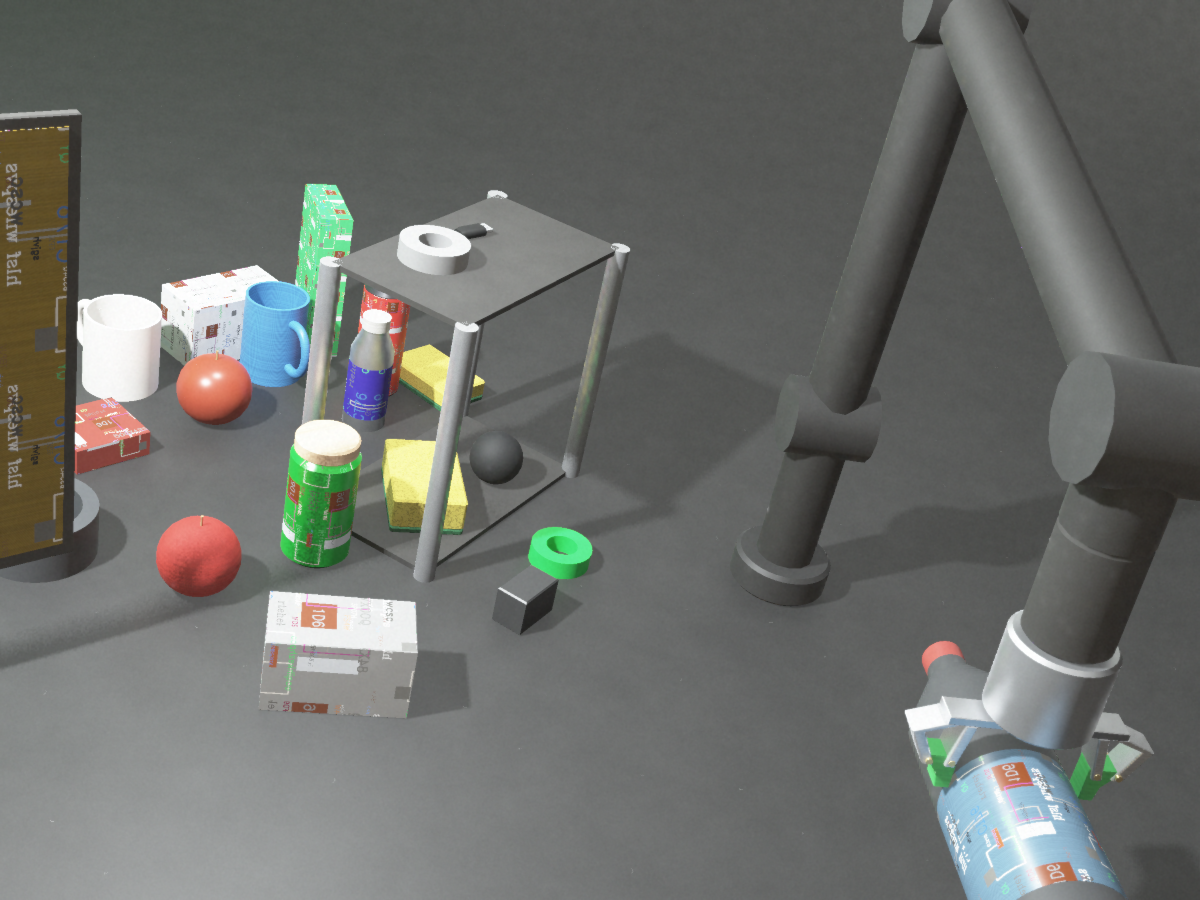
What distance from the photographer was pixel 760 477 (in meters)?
1.728

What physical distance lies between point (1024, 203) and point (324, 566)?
73.8cm

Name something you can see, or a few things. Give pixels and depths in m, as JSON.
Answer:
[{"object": "mug", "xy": [275, 333], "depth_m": 1.647}, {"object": "ball", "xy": [496, 457], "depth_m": 1.558}]

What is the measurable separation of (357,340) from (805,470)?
49.8 cm

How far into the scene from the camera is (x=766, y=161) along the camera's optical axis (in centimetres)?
264.9

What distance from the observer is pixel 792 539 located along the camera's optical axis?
1.501 meters

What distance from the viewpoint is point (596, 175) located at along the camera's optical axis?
2429 mm

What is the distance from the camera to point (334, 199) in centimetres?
171.3

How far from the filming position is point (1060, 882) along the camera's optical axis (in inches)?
33.94

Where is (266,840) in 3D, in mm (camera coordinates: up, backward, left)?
(-295, -1133, 252)

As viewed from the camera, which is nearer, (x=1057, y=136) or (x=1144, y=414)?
(x=1144, y=414)

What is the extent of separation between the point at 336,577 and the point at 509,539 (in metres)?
0.193

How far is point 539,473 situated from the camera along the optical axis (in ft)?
5.349

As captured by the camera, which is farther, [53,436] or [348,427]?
[348,427]

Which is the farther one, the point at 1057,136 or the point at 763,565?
the point at 763,565

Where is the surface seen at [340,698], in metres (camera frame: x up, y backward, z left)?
(-0.207, -1.252, 0.216)

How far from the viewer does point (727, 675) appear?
1410 millimetres

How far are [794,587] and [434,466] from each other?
1.283ft
